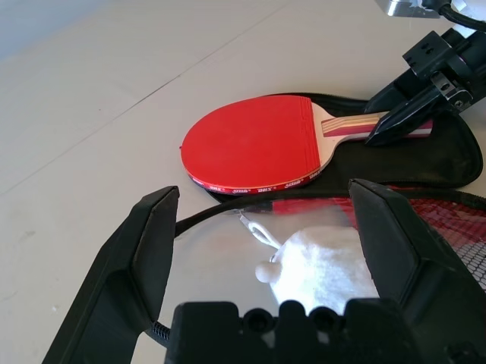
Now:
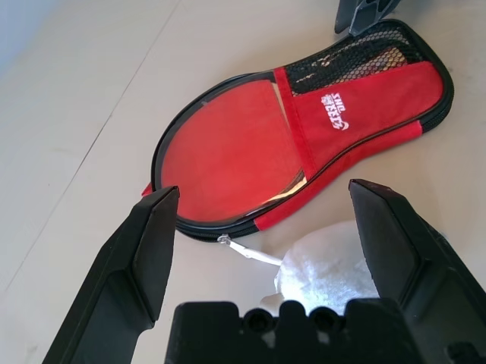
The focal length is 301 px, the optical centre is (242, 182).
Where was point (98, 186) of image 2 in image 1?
[143, 126]
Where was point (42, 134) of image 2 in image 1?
[109, 67]
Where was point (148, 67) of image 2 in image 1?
[227, 49]
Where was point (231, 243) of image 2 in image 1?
[242, 218]
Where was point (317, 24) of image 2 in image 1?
[393, 70]
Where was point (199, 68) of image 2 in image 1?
[273, 66]
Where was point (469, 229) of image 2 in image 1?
hidden
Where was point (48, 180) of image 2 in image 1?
[100, 106]
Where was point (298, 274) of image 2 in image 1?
[301, 252]
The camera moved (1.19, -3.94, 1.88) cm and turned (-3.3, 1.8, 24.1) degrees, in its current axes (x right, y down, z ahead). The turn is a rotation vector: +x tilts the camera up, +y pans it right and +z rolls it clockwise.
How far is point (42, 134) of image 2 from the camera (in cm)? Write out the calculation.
Match in image 1: (109, 67)
Lens distortion: small
With the camera's turn undone = (109, 67) rotated by (3.3, -1.8, -24.1) degrees = (55, 114)
Parallax in y = 114 − 134 = -20 px
Pixels from centre = 114 − 182 = -68 px
Depth = (focal length × move down − pixels from centre × move ahead) ÷ parallax = (301 × (-3.94) − (-68) × 1.88) ÷ (-20) = (-1185.94 − (-127.84)) ÷ (-20) = -1058.1 ÷ (-20) = 52.9 cm
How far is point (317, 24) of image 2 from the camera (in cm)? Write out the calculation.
Match in image 1: (393, 70)
Lens distortion: small
With the camera's turn undone = (393, 70) rotated by (3.3, -1.8, -24.1) degrees = (323, 0)
Parallax in y = 0 − 24 = -24 px
Pixels from centre = 0 − 182 = -182 px
Depth = (focal length × move down − pixels from centre × move ahead) ÷ parallax = (301 × (-3.94) − (-182) × 1.88) ÷ (-24) = (-1185.94 − (-342.16)) ÷ (-24) = -843.78 ÷ (-24) = 35.2 cm
